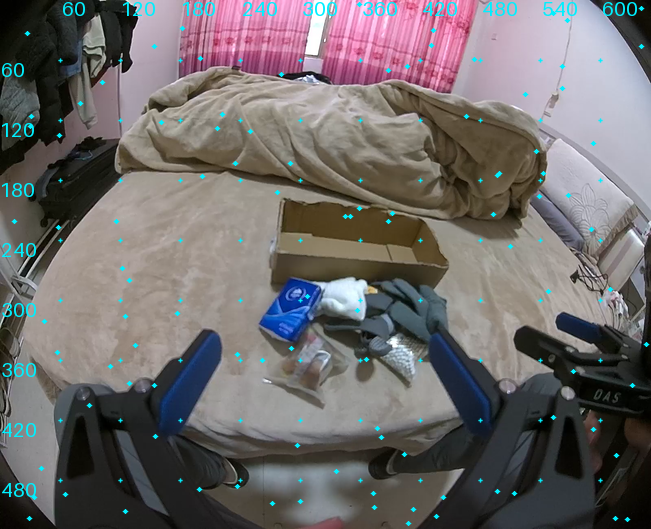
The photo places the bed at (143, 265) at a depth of 31 cm.
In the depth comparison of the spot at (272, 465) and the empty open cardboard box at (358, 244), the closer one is the empty open cardboard box at (358, 244).
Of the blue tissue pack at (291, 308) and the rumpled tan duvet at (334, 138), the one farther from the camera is the rumpled tan duvet.
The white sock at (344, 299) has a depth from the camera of 28 cm.
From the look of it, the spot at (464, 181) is 59 cm from the camera.
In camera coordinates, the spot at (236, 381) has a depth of 25 cm.
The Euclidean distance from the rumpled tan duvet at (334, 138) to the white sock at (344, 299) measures 38 cm.
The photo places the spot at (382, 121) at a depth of 51 cm.
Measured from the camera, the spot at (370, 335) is 28 cm away.
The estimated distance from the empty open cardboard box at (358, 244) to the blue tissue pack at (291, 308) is 20 cm.
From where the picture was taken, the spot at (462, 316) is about 37 cm away.
